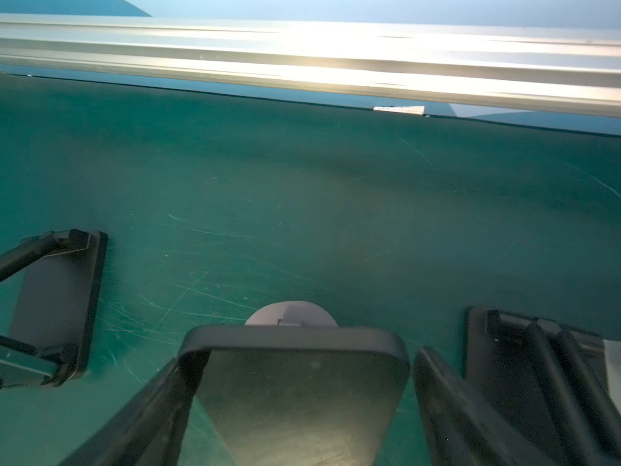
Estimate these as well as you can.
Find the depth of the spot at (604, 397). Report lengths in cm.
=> 12.8 cm.
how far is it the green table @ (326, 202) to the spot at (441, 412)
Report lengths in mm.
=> 166 mm.
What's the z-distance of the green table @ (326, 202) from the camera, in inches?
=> 9.1 in.
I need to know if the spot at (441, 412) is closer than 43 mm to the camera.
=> No.
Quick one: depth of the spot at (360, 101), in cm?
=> 25.5 cm.
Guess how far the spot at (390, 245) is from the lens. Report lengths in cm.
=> 21.3 cm.
